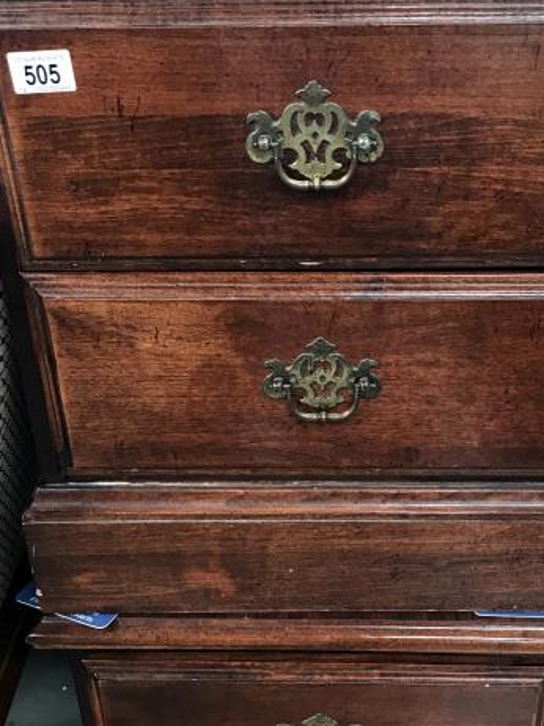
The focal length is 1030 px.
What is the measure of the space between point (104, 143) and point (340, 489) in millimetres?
309

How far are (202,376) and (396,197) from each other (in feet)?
0.63

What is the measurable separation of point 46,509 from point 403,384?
11.6 inches

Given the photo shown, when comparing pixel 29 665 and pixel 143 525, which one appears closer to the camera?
pixel 143 525

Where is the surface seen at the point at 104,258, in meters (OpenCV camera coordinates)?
(-0.11, -0.07, 0.71)

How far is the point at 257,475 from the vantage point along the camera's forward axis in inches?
31.3

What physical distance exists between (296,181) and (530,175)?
15cm

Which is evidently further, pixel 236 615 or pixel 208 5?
pixel 236 615

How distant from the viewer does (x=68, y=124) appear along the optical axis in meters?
0.67

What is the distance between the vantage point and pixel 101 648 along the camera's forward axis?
88cm

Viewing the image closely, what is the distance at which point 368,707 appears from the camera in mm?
907

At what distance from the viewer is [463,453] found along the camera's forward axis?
0.77 metres

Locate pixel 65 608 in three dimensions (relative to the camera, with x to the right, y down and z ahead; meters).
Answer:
(-0.17, 0.20, 0.85)

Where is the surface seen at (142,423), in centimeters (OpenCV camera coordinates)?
(-10, 5, 77)

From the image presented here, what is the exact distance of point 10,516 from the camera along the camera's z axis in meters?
0.92

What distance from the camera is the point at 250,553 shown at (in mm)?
812

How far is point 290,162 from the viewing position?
2.18 feet

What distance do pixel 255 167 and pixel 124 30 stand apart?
11cm

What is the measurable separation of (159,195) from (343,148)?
0.13 metres

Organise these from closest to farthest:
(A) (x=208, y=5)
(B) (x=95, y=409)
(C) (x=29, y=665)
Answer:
1. (A) (x=208, y=5)
2. (B) (x=95, y=409)
3. (C) (x=29, y=665)

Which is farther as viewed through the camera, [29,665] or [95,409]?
[29,665]

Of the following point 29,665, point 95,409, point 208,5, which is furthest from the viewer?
point 29,665

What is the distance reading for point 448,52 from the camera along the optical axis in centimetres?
63
